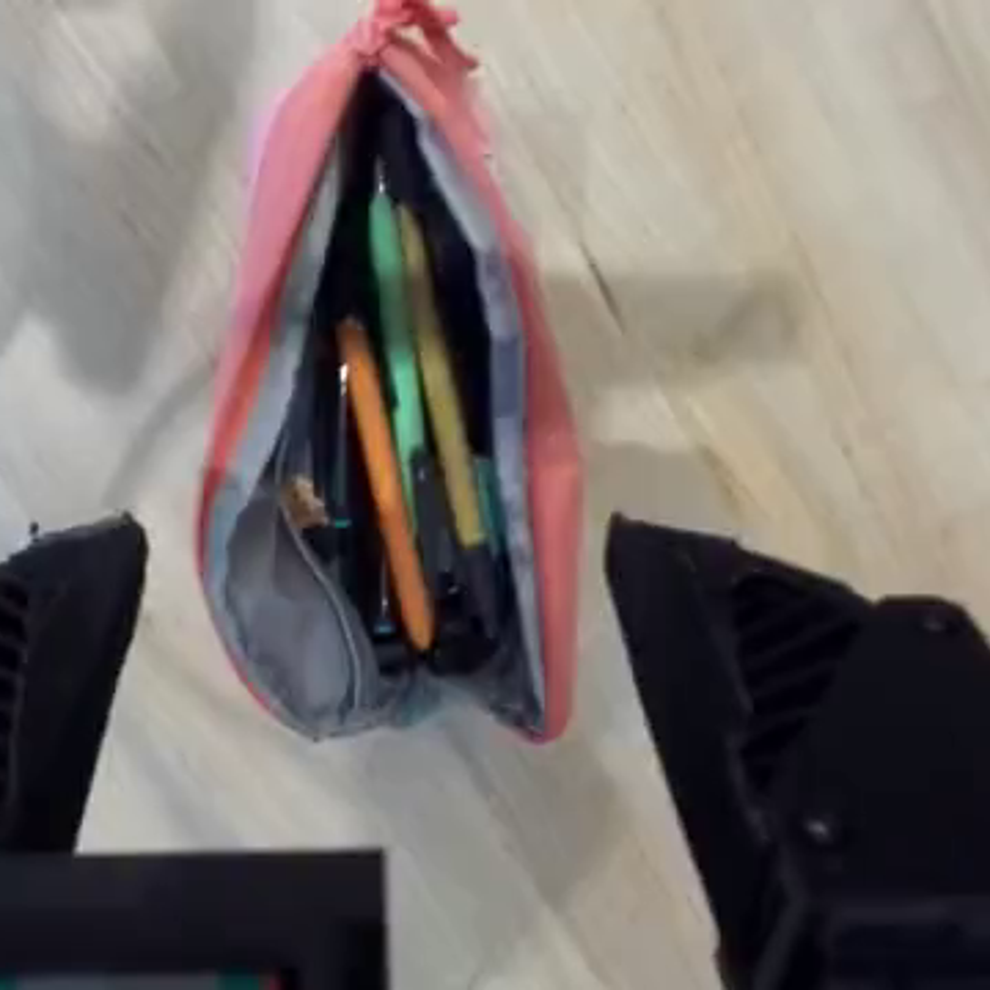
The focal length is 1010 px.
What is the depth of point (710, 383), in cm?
36.4
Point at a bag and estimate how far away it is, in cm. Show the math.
Location: (243, 411)
Endpoints: (223, 368), (561, 372)
Span in pixels = √((561 - 223)² + (372 - 368)²) = 338 px
Actual span ≈ 9.5 cm
Depth = focal length · actual span / span in pixels = 1010 · 9.5 / 338 = 28.4 cm
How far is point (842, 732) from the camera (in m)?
0.125
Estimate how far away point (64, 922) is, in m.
0.096
